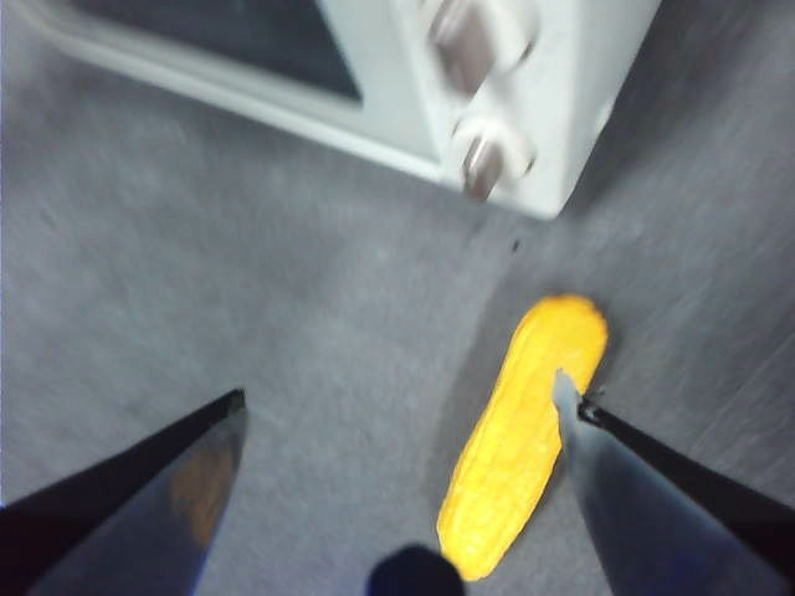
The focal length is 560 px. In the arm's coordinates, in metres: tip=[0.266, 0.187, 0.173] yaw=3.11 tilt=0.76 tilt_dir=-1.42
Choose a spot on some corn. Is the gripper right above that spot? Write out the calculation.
Corn: at (522, 435)
Going straight down, the gripper lands at: (456, 462)
Error right in the image ≈ 0.031 m
Error up in the image ≈ 0.008 m
Image right, in the arm's axes = (cos(yaw), sin(yaw)) = (cos(3.11), sin(3.11)) = (-1.000, 0.032)
Image up, in the arm's axes = (-sin(yaw), cos(yaw)) = (-0.032, -1.000)
Move = error right × image right + error up × image up = 0.031 × (-1.000, 0.032) + 0.008 × (-0.032, -1.000) = (-0.031, -0.007) m
Target = tip + move = (0.266, 0.187) + (-0.031, -0.007) = (0.235, 0.180) m
Length of the move = √((-0.031)² + (-0.007)²) = 0.032 m
Lined up (within 0.02 m)? 0.032 ≥ 0.02, so no
